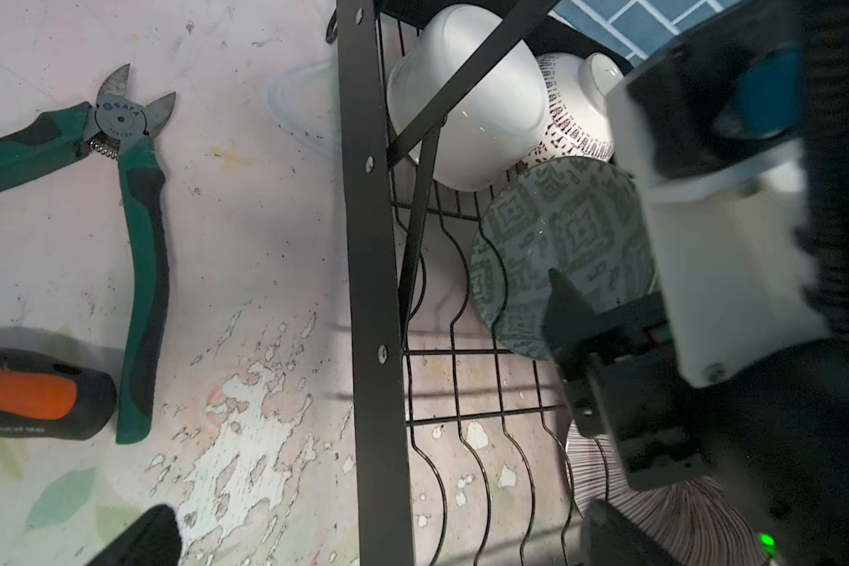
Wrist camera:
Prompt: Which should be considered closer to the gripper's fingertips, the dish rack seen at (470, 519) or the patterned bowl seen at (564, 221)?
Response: The dish rack.

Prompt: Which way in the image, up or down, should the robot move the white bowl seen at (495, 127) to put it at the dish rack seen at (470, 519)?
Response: Down.

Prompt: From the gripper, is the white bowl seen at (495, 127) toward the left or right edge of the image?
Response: Right.

